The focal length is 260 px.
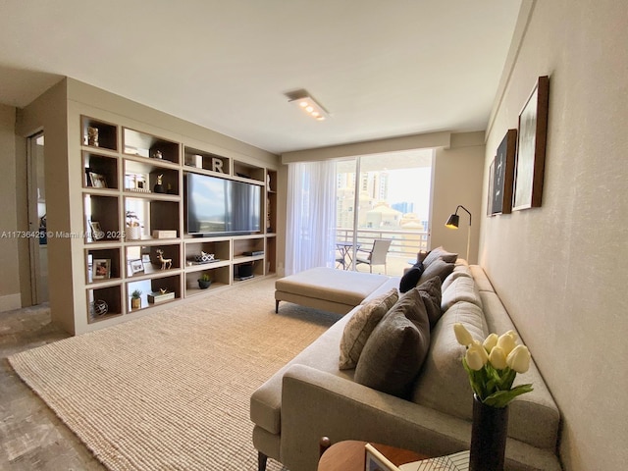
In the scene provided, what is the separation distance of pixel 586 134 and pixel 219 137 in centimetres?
395

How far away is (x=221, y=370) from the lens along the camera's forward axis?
6.53ft

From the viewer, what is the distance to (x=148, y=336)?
2492 millimetres

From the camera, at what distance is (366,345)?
1079mm

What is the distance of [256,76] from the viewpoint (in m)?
2.24

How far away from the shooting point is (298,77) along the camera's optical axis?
224cm

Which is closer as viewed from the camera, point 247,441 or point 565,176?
point 565,176

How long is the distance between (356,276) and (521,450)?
2.63 metres

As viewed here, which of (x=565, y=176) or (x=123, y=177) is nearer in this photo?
(x=565, y=176)

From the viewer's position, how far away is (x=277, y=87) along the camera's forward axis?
2.43 metres

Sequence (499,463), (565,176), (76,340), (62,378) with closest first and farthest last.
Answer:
(499,463) → (565,176) → (62,378) → (76,340)

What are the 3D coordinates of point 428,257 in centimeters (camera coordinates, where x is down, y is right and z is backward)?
(24, 124, -280)

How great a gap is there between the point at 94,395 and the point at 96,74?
8.42 ft

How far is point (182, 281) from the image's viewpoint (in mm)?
3391

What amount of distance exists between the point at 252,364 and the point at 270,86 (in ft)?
8.02

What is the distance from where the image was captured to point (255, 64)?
206 cm

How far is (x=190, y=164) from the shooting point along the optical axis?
3.67 meters

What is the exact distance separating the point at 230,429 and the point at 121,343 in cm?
154

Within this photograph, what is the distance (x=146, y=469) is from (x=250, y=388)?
0.68m

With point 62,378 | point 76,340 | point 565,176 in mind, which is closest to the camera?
point 565,176

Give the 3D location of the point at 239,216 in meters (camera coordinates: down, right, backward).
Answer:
(-0.31, -1.21, -4.24)

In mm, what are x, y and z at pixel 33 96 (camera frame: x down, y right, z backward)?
(-1431, -2886, -2670)

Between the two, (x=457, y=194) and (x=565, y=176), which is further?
(x=457, y=194)
